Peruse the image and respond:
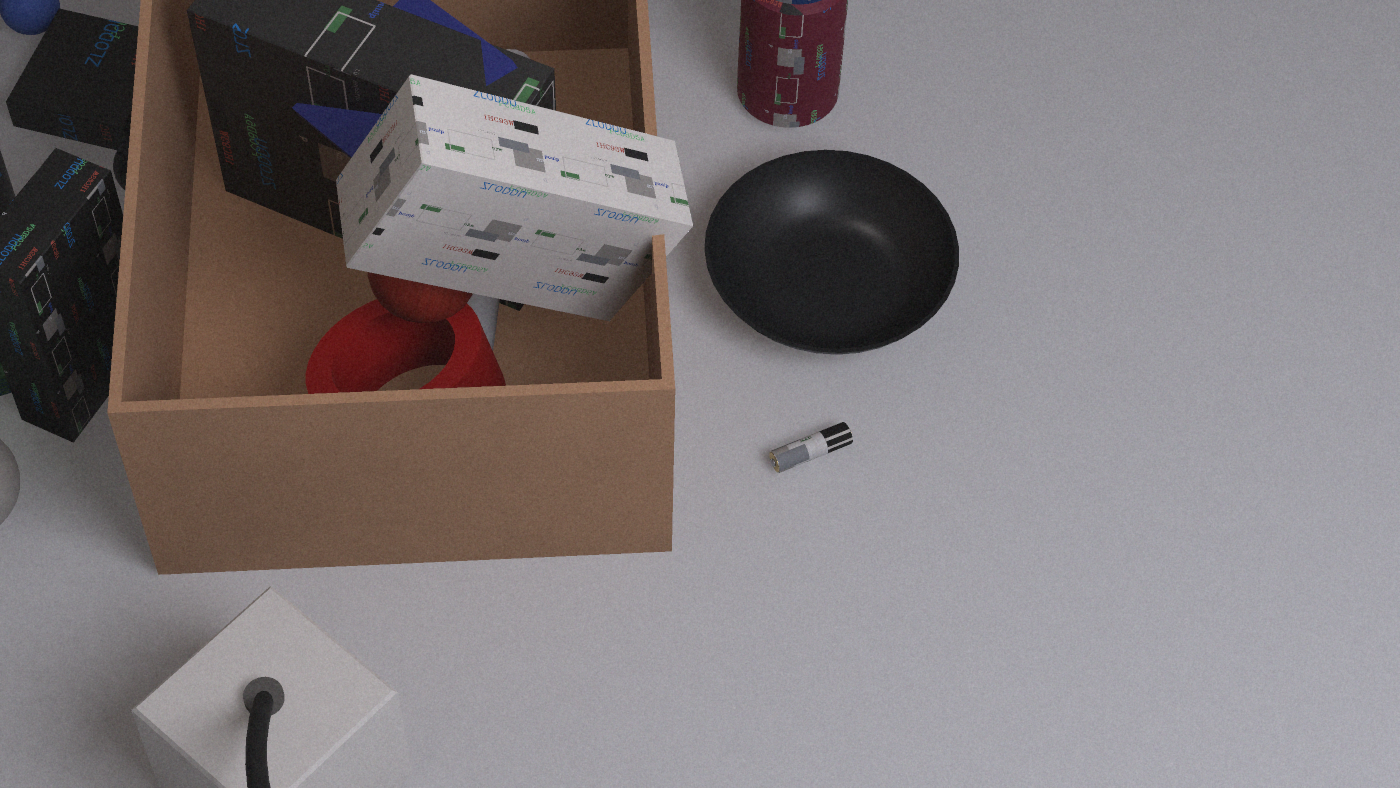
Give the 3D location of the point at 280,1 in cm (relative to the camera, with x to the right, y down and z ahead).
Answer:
(-24.8, -23.2, 148.8)

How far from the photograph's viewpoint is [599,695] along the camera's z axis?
1.430m

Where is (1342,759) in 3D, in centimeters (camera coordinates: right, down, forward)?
(36.2, 20.6, 141.7)

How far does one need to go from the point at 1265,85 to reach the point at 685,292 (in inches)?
16.92

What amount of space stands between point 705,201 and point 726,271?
0.250 feet

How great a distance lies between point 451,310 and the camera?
1.449 m

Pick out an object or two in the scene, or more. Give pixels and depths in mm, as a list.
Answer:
- battery (811, 447): 1511 mm

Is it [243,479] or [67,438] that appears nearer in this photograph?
[243,479]

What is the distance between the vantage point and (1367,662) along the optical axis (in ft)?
4.763

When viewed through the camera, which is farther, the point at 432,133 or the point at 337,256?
the point at 337,256

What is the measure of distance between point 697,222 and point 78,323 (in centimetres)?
39.9

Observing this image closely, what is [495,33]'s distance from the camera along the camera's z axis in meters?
1.680

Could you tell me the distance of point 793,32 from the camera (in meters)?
1.584

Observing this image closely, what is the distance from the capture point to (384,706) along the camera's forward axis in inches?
51.67

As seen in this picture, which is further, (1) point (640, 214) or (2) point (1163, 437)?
(2) point (1163, 437)

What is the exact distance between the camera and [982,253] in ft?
5.291

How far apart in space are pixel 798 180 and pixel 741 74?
0.089 metres

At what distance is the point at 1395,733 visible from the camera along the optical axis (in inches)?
56.16
